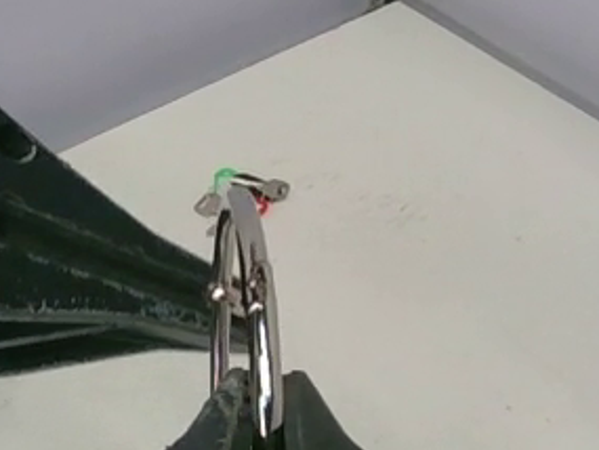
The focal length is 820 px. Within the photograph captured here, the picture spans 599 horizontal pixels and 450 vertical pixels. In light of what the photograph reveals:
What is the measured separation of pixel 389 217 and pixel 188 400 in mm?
244

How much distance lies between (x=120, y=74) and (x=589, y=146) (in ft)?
1.540

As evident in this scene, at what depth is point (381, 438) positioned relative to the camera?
1.819 feet

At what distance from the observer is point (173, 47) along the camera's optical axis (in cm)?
87.9

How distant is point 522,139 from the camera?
0.782 m

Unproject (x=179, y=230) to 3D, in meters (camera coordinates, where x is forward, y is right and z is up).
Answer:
(0.706, -0.104, -0.005)

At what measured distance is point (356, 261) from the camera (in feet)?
2.214

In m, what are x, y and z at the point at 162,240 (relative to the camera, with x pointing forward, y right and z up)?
(0.191, -0.032, -0.004)

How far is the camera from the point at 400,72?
0.867m

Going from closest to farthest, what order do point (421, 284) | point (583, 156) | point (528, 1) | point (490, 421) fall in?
point (490, 421) → point (421, 284) → point (583, 156) → point (528, 1)

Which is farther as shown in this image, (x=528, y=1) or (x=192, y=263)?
(x=528, y=1)

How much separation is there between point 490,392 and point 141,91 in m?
0.504

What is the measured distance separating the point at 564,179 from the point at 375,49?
265 millimetres

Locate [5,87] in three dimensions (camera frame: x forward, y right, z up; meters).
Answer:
(0.784, -0.281, 0.131)

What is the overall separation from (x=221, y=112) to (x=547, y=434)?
445 mm

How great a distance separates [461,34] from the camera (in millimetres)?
917

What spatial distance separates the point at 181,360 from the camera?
1.986 ft

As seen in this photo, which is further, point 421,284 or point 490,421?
point 421,284

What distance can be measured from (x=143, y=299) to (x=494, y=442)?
1.390ft

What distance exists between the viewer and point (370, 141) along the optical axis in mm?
785

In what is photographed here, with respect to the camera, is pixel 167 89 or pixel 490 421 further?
pixel 167 89

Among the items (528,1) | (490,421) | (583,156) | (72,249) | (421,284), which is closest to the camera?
(72,249)

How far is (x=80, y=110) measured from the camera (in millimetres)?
851
